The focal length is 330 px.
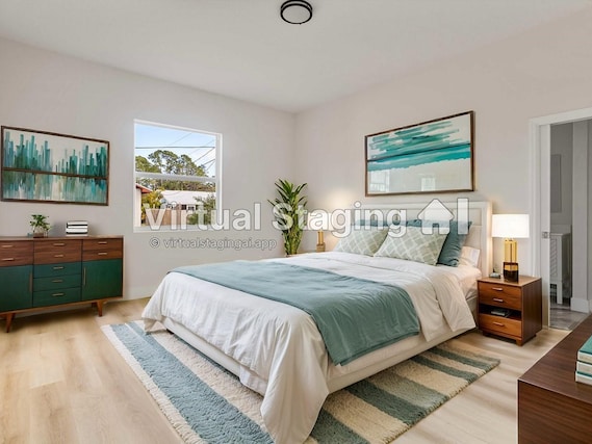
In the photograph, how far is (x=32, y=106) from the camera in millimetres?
3690

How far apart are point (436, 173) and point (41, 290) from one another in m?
4.33

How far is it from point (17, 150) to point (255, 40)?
2.75 meters

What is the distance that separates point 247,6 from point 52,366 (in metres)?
3.20

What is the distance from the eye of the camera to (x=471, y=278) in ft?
9.92

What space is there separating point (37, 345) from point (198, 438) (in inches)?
82.8

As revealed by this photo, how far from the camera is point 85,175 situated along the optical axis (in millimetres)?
3983

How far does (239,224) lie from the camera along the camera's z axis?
5263mm

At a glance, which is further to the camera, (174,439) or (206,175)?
(206,175)

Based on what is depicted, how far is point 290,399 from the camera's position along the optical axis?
1.62 m

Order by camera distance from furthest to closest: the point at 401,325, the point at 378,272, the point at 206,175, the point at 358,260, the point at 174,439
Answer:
the point at 206,175 → the point at 358,260 → the point at 378,272 → the point at 401,325 → the point at 174,439

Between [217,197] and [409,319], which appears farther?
[217,197]

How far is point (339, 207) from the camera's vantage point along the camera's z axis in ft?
16.5

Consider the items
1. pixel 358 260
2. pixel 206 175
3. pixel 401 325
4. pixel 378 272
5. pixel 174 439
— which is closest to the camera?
pixel 174 439

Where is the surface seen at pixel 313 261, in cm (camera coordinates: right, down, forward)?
(19, 42, 349)

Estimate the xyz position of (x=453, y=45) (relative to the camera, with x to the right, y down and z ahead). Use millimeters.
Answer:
(1628, -1828, 3385)

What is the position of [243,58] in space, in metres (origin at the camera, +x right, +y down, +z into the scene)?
(-0.58, -1.84, 3.79)

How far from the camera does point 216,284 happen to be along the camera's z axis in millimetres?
2537

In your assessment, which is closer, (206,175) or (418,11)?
(418,11)

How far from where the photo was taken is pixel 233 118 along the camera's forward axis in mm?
5153

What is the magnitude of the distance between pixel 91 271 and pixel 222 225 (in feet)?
6.15

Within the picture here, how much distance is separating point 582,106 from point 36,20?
494 centimetres

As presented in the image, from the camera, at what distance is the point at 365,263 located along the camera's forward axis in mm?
3267
